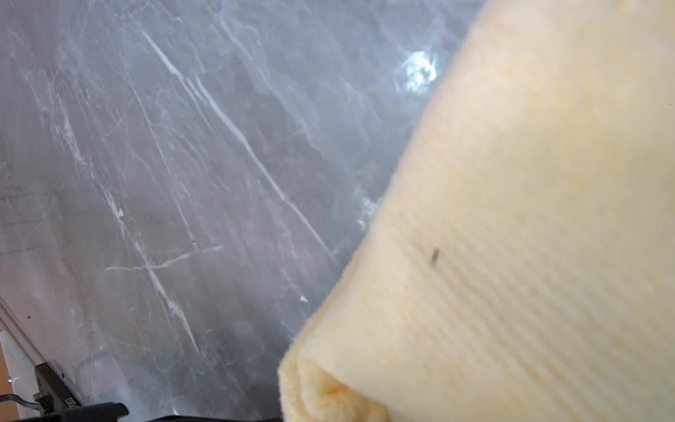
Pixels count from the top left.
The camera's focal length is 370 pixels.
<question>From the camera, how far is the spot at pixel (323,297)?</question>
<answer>I'd say 0.125m.</answer>
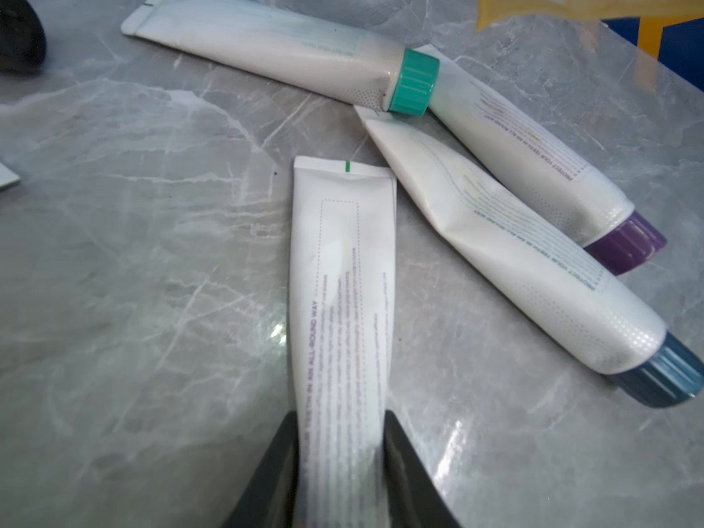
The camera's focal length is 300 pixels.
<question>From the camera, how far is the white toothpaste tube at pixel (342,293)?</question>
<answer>I'd say 0.108m.</answer>
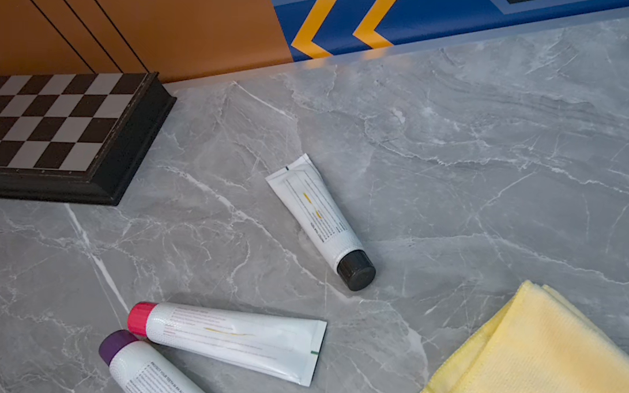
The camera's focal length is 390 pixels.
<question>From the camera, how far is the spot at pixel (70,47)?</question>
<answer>I'd say 0.605m.</answer>
